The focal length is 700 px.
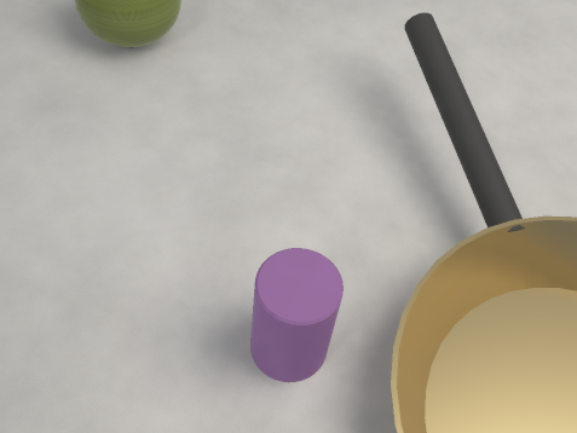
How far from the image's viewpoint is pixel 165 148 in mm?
496

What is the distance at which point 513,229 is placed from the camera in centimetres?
42.2

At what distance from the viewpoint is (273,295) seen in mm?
351

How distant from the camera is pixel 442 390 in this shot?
1.313 feet

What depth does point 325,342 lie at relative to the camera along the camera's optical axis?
0.38 m

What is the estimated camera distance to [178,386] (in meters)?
0.40

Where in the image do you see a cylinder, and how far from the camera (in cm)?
(294, 313), 34.6 cm

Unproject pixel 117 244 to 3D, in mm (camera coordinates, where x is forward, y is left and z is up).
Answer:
(446, 107, -18)

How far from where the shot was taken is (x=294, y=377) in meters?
0.40

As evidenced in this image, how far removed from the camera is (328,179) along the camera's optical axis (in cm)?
49.0
